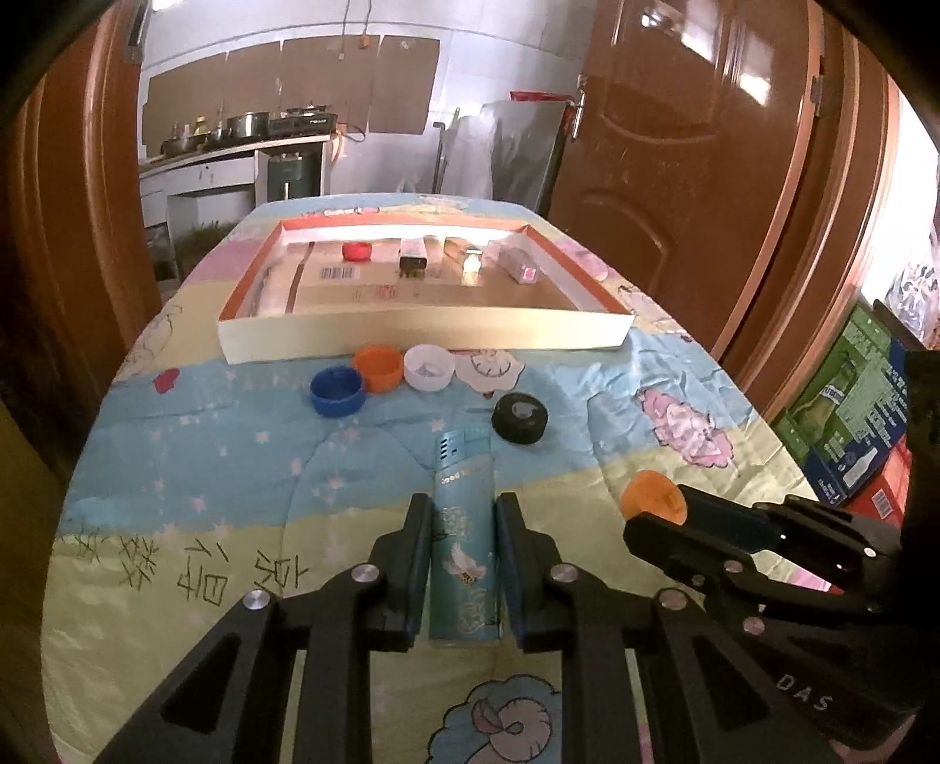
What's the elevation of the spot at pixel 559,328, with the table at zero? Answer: 1.8 centimeters
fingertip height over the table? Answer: 2.4 centimeters
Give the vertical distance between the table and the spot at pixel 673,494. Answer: 3.2 centimeters
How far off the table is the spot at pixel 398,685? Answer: 0.0 centimeters
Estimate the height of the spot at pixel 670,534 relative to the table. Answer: 4.3 centimeters
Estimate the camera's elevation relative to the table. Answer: 14.0 centimeters
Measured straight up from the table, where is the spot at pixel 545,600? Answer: 6.1 centimeters
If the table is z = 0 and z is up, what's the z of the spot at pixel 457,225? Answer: 1.9 centimeters
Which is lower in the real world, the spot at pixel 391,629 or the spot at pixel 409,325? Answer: the spot at pixel 409,325
